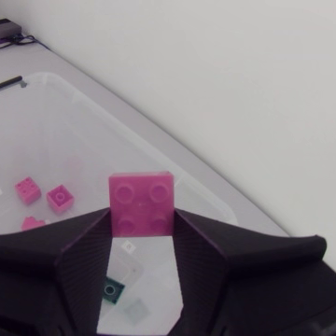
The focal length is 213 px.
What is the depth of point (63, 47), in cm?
60.5
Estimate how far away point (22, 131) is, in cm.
25.0
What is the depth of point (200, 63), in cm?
38.4
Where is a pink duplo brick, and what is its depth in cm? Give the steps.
Pixel: (141, 202)
Opposite edges: (110, 205), (174, 203)
Size in the image = √((174 - 110)² + (205 - 203)²) = 64 px
Physical size ≈ 2.9 cm
Distance = focal length · physical size / size in the image = 213 · 2.9 / 64 = 9.7 cm
